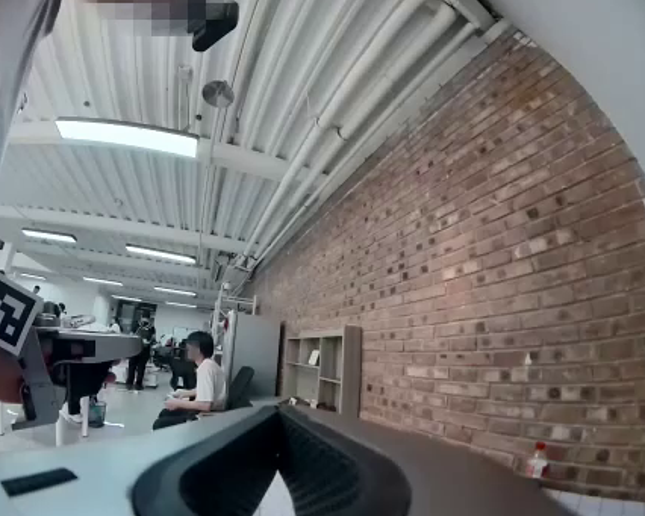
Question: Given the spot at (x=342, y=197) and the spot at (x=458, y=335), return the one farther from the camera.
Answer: That's the spot at (x=342, y=197).

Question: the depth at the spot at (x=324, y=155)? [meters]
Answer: Maybe 1.69 m.

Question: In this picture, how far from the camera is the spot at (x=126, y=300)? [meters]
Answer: Its depth is about 3.92 m.

